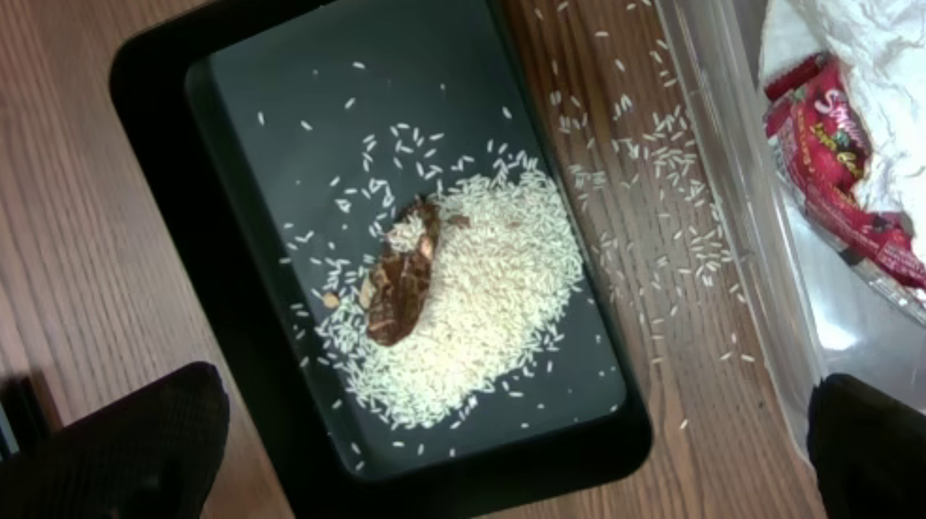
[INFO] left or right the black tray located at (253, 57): left
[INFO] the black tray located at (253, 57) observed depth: 31 centimeters
